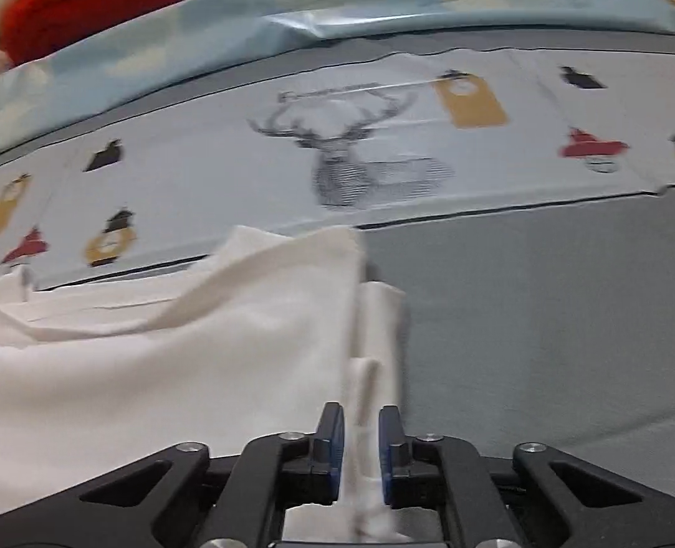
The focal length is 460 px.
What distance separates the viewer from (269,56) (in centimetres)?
65.1

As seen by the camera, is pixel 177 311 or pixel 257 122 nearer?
pixel 177 311

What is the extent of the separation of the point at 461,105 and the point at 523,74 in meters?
0.121

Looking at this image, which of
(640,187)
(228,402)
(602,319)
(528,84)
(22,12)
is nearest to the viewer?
(228,402)

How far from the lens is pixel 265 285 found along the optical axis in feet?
1.011

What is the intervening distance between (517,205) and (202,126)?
380 millimetres

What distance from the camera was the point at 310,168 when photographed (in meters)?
0.442

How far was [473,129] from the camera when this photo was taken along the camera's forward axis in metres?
0.448

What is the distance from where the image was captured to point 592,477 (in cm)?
7.1

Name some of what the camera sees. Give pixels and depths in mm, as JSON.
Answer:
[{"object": "folded strip", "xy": [379, 338], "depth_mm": 270}, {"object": "light blue sheet", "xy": [429, 8], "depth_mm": 671}, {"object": "deer-print sheet", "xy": [366, 157], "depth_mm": 440}]

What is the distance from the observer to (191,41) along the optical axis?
69.4 centimetres

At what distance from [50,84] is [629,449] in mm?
1004

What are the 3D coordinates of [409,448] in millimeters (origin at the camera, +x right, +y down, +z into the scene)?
(16, 39, 100)

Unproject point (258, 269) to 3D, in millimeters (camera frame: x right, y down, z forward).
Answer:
(-53, -3, 316)

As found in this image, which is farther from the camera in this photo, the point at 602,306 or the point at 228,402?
the point at 602,306

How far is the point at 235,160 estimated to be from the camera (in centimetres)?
47.5

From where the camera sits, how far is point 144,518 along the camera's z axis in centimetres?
6.1

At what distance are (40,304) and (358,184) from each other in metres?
0.306
